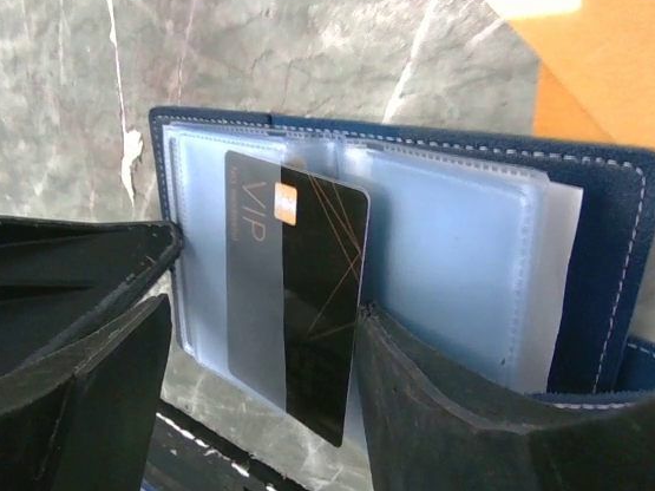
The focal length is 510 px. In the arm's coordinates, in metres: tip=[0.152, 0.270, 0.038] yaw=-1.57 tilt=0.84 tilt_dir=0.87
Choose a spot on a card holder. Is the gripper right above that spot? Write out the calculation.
Card holder: pixel (608, 367)
Spot straight below the gripper: (287, 292)
Offset right in the picture ~ 0.084 m
Offset up in the picture ~ 0.004 m
Picture right, in the arm's axes = (cos(yaw), sin(yaw)) = (cos(-1.57), sin(-1.57)) = (0.001, -1.000)
Picture up, in the arm's axes = (-sin(yaw), cos(yaw)) = (1.000, 0.001)
Move = offset right * picture right + offset up * picture up = 0.084 * (0.001, -1.000) + 0.004 * (1.000, 0.001) = (0.004, -0.084) m
Target = tip + move = (0.152, 0.270) + (0.004, -0.084) = (0.156, 0.186) m
Distance to move = sqrt(0.004**2 + (-0.084)**2) = 0.084 m
Lined up (within 0.02 m)? 0.084 >= 0.02, so no
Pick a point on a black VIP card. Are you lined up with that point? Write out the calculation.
Black VIP card: pixel (299, 214)
Spot straight below the gripper: (287, 292)
Offset right in the picture ~ 0.005 m
Offset up in the picture ~ 0.027 m
Picture right, in the arm's axes = (cos(yaw), sin(yaw)) = (cos(-1.57), sin(-1.57)) = (0.001, -1.000)
Picture up, in the arm's axes = (-sin(yaw), cos(yaw)) = (1.000, 0.001)
Move = offset right * picture right + offset up * picture up = 0.005 * (0.001, -1.000) + 0.027 * (1.000, 0.001) = (0.027, -0.005) m
Target = tip + move = (0.152, 0.270) + (0.027, -0.005) = (0.179, 0.265) m
Distance to move = sqrt(0.027**2 + (-0.005)**2) = 0.027 m
Lined up (within 0.02 m)? 0.027 >= 0.02, so no
